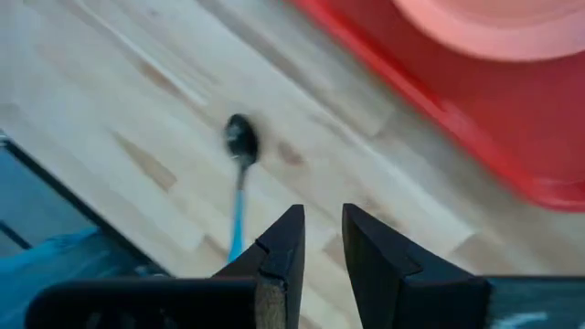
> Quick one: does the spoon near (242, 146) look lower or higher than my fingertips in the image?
Higher.
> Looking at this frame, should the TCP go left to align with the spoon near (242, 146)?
Yep.
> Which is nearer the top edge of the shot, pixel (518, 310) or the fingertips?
The fingertips.
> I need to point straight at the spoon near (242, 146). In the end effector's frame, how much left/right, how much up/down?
Left by 2.8 in and down by 1.6 in.
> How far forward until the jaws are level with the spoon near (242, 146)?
8.4 in.
